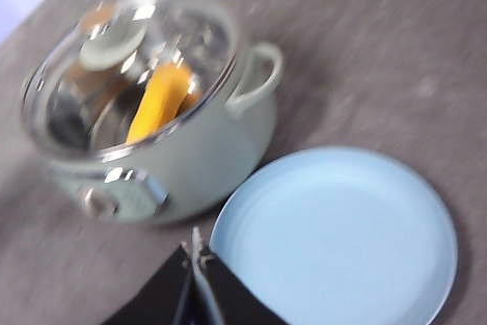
Suppose the yellow ribbed corn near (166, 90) is moved to where the lid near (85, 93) now sits. Which way does it go in the image, right or left?
left
Going by the picture, should the yellow ribbed corn be shifted left or right to make it less off-centre?
right
